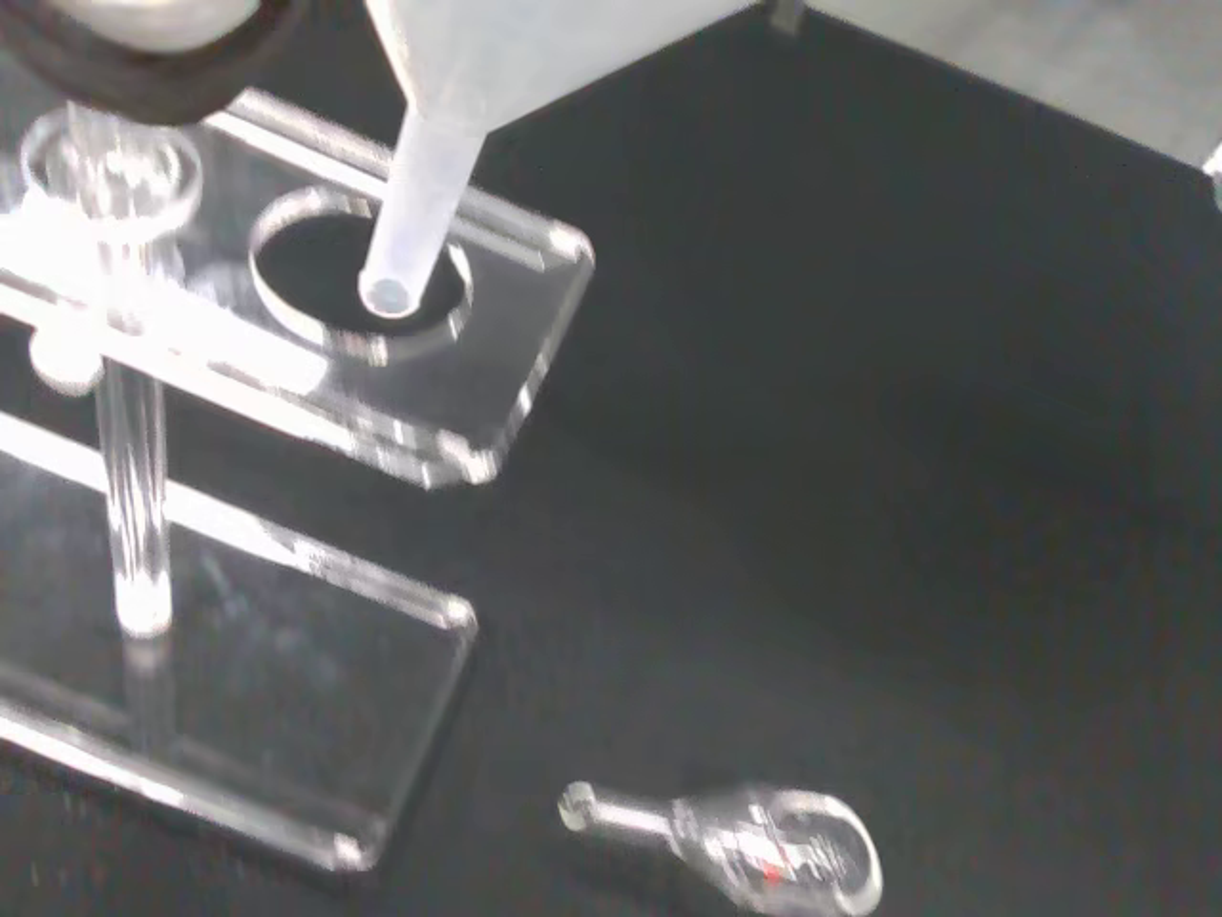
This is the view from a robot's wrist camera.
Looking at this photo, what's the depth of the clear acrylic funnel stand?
383mm
